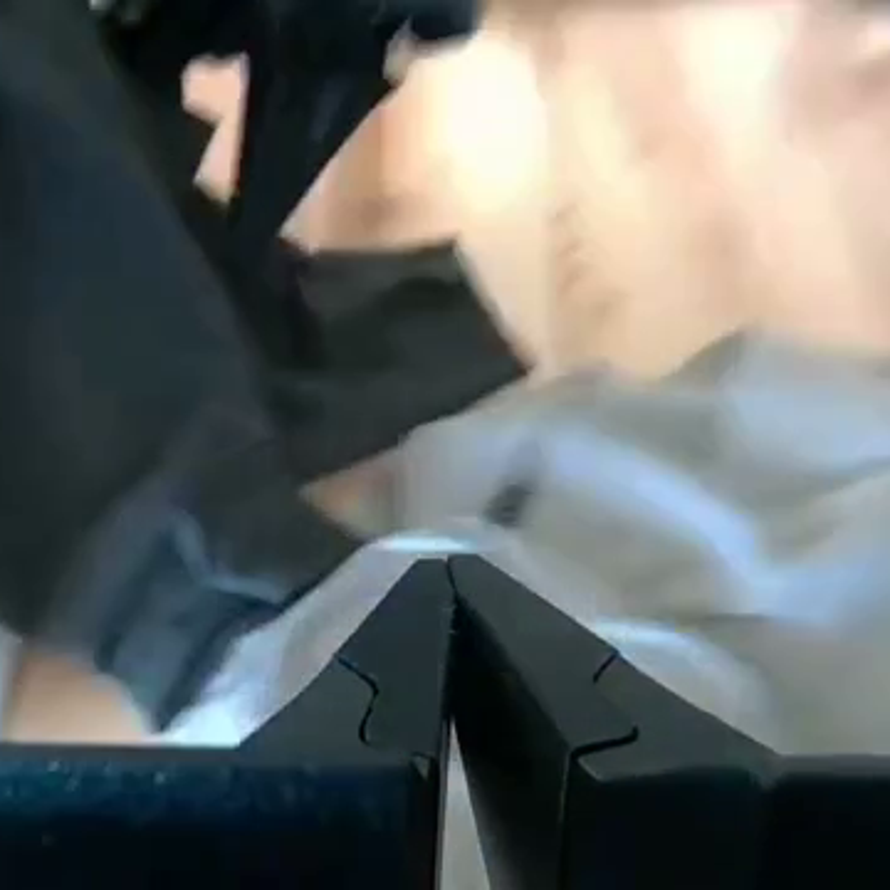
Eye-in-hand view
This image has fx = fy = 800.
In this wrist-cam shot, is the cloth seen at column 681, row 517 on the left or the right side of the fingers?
right

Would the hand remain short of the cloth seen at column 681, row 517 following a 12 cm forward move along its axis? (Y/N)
Y

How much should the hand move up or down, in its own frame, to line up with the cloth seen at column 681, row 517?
down 6.1 cm

